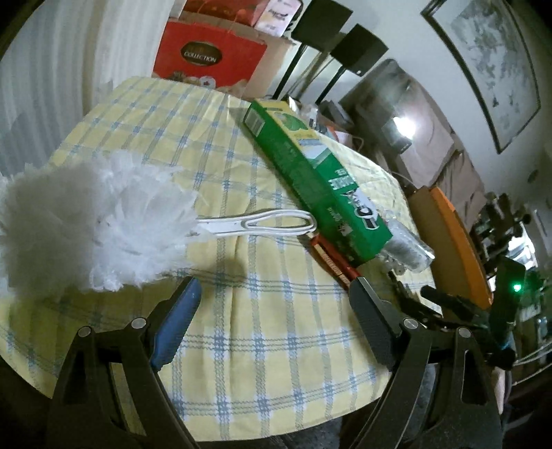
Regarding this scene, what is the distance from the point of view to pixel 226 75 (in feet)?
1.586

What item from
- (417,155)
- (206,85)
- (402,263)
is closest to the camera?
(402,263)

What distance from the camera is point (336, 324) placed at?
17.2 cm

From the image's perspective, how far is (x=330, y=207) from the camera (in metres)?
0.209

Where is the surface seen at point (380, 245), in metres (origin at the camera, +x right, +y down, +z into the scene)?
(0.107, 0.023, 0.194)

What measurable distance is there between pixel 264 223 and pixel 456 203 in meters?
1.749

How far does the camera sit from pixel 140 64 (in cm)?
28.5

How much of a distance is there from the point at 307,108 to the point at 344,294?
696mm

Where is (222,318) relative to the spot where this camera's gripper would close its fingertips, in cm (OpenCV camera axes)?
(-3.6, 3.2, 0.3)

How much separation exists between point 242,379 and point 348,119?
1061 mm

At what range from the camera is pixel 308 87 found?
96.6 cm

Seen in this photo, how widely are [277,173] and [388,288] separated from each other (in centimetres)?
19.9

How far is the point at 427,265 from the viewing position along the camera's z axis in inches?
9.36

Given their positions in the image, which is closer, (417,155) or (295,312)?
(295,312)

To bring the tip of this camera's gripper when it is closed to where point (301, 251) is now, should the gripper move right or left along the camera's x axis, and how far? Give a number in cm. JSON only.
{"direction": "right", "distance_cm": 2.6}

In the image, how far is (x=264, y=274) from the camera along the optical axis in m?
0.168

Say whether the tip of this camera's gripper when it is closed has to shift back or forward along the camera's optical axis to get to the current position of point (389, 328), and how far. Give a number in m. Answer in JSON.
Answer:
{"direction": "back", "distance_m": 0.064}

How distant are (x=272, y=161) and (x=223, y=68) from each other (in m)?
0.433

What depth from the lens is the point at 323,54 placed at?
796 mm

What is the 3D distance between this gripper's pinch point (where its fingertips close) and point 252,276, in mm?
37

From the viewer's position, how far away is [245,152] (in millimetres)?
237

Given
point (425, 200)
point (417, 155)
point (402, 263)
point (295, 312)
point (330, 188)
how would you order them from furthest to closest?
point (417, 155) → point (425, 200) → point (402, 263) → point (330, 188) → point (295, 312)

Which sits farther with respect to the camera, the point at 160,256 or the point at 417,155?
the point at 417,155

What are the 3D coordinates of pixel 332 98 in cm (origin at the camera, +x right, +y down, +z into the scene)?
(32.8, -69.1, 102.4)

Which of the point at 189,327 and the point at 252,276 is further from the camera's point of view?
the point at 252,276

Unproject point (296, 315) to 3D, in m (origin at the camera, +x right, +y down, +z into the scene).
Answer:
(0.019, 0.076, 0.161)

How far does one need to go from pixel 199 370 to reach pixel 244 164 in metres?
0.199
